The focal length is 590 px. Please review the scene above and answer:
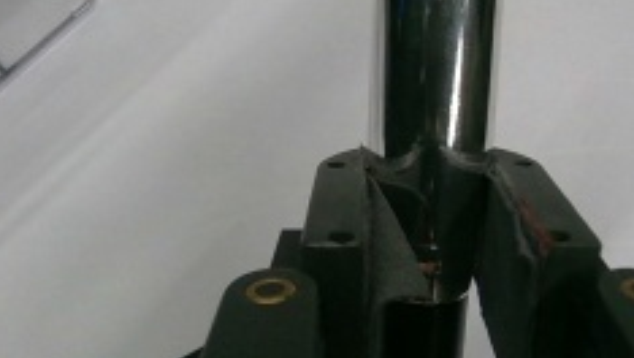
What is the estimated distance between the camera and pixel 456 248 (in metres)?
0.094

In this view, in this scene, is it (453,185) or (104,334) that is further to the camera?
(104,334)

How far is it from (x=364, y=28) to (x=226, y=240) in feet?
0.288

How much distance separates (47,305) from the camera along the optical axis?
184 mm

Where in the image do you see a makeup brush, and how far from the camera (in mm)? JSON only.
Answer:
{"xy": [440, 61], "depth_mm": 87}

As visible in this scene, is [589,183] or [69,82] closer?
[589,183]

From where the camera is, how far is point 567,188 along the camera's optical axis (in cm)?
18.3

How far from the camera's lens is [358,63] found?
0.204m

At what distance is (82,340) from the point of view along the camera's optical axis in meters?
0.180

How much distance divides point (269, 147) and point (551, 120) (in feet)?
0.310

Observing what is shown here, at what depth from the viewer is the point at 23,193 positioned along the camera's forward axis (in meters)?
0.197

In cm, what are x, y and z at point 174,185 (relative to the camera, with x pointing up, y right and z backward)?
(-0.2, -4.5, -19.4)

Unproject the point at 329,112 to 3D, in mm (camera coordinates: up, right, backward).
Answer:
(22, 4, -198)

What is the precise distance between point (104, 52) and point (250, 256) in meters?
0.091

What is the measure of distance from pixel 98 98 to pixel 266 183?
6.6 centimetres

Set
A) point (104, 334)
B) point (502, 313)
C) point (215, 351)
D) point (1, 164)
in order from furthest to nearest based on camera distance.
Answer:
point (1, 164) > point (104, 334) > point (502, 313) > point (215, 351)

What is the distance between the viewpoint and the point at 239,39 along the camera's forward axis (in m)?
0.210

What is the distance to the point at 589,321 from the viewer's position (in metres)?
0.072
